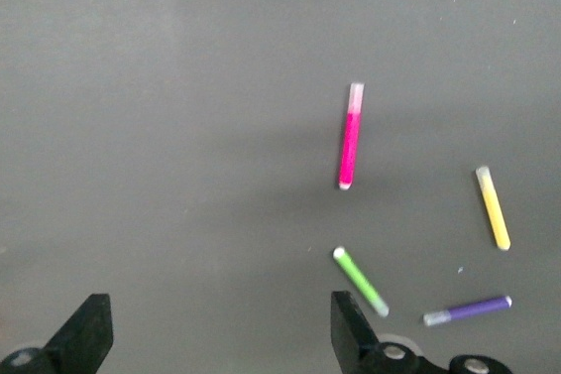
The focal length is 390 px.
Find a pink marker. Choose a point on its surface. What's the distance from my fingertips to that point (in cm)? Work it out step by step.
Where the fingertips would meet: at (222, 318), depth ≈ 16.4 cm
Pink marker: at (353, 126), depth ≈ 47.2 cm
Forward = object depth - fingertip depth = 47.2 - 16.4 = 30.8 cm
Right of the fingertips ≈ 14.1 cm
Down from the fingertips ≈ -11.9 cm
Total distance = sqrt(forward^2 + right^2 + down^2) = sqrt(30.8^2 + 14.1^2 + (-11.9)^2) = 35.9 cm
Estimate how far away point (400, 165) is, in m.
0.501
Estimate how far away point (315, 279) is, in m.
0.540
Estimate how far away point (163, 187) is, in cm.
48.3
